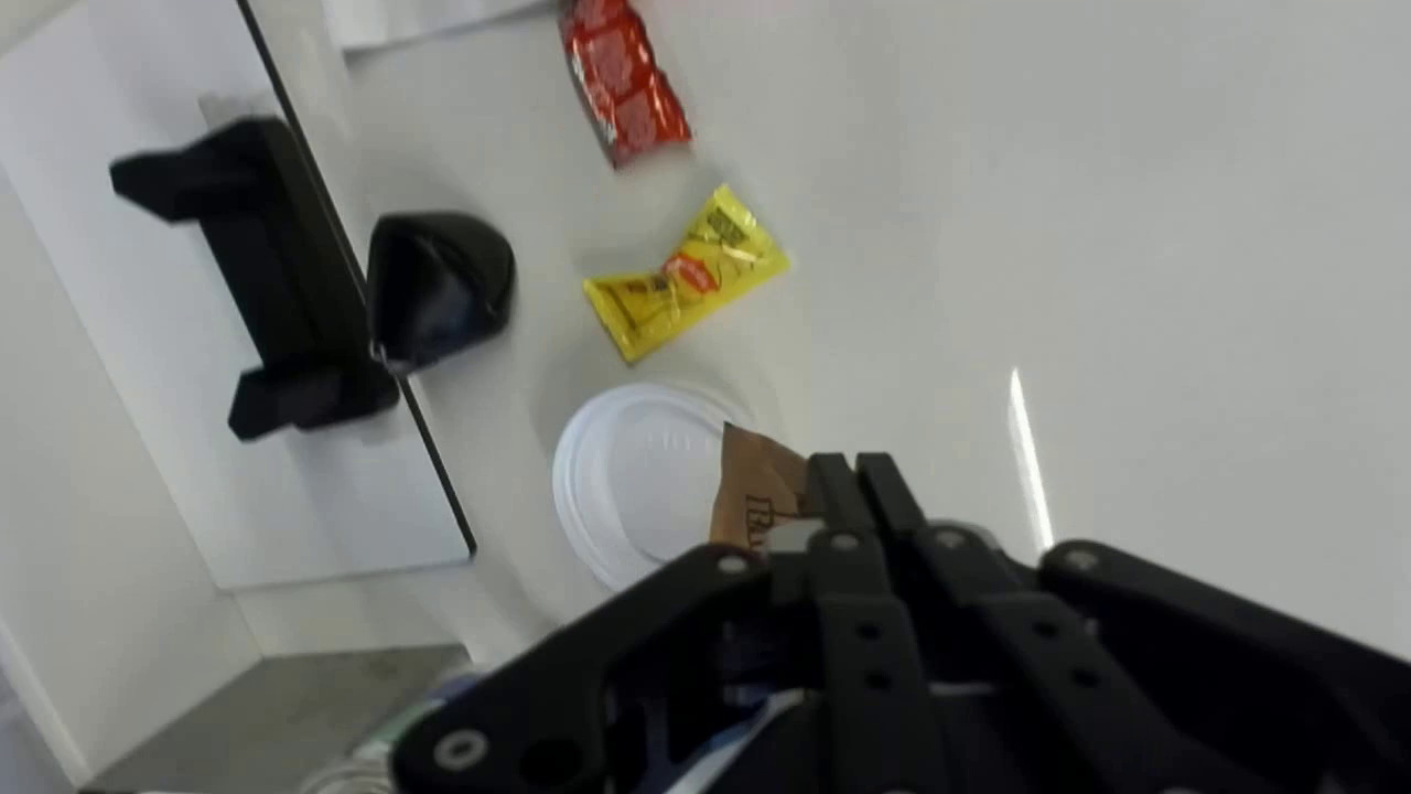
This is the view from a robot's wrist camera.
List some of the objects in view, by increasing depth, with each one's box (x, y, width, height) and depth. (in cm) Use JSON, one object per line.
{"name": "red snack packet", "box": [561, 0, 131, 168], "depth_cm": 28.4}
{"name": "yellow snack packet", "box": [584, 185, 204, 178], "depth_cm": 29.0}
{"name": "black plastic object", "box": [368, 213, 147, 161], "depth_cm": 29.7}
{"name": "white plastic lid", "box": [552, 383, 195, 207], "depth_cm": 33.2}
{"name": "black plastic object", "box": [110, 118, 290, 323], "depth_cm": 34.9}
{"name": "white board", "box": [0, 0, 468, 589], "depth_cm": 38.7}

